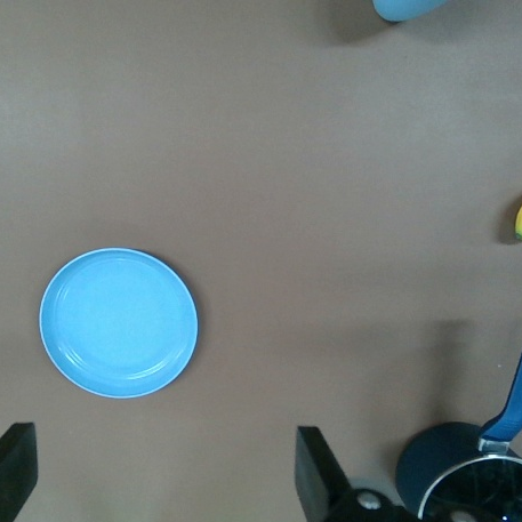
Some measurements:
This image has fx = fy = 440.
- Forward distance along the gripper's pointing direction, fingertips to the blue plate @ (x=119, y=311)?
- Roughly 405 millimetres.
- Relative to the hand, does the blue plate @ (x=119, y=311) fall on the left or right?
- Left, no doubt.
